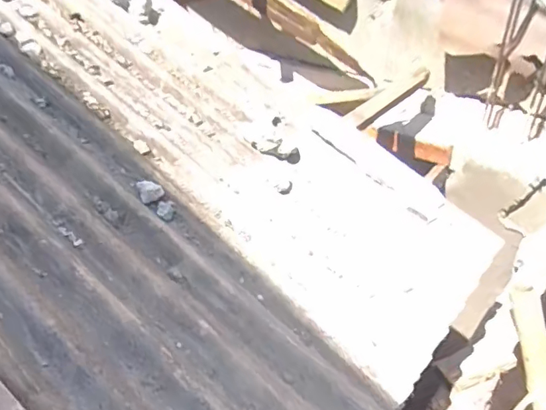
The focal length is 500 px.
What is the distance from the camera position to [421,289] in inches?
35.27

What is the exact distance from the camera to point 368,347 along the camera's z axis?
0.784 meters

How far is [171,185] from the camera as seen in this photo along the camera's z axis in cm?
87.5

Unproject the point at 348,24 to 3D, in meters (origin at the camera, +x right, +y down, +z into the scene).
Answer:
(0.266, -0.636, 1.802)

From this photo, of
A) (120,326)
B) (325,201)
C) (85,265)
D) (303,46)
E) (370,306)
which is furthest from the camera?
(303,46)

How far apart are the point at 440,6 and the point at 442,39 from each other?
98mm

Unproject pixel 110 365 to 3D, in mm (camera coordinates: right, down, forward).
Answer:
(-215, 212, 642)

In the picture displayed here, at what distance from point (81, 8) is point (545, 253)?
1.401m

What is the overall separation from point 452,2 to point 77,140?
3.994ft

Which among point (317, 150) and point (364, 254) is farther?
point (317, 150)

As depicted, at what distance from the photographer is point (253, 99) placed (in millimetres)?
1135

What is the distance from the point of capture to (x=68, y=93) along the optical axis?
3.199ft

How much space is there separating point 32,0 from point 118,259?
0.751 metres

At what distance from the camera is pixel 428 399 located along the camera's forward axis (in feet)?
3.198

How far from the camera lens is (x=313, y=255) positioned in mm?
880

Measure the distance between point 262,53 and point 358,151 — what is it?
1.065 m

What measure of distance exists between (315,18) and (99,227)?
125.2 cm

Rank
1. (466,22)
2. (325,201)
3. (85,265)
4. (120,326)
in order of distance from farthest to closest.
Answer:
(466,22)
(325,201)
(85,265)
(120,326)

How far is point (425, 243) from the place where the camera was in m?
0.973

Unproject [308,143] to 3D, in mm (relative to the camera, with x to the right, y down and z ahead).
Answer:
(75, -131, 1081)

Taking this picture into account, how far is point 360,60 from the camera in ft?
5.994

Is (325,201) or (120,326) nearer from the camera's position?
(120,326)

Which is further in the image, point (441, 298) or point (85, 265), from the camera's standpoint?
point (441, 298)
